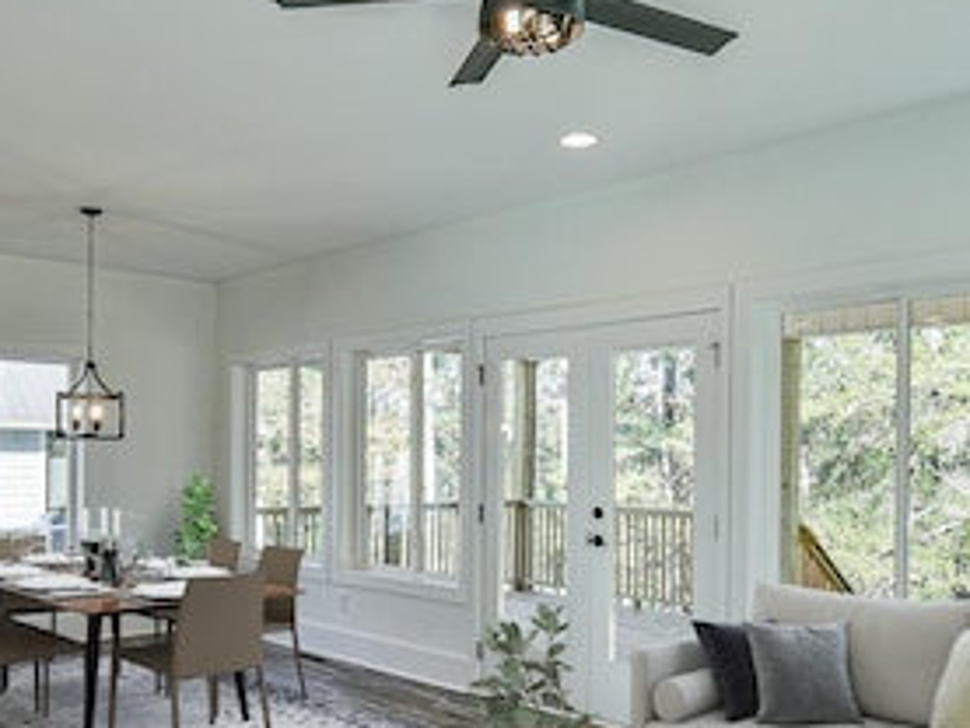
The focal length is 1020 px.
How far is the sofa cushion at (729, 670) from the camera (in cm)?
376.2
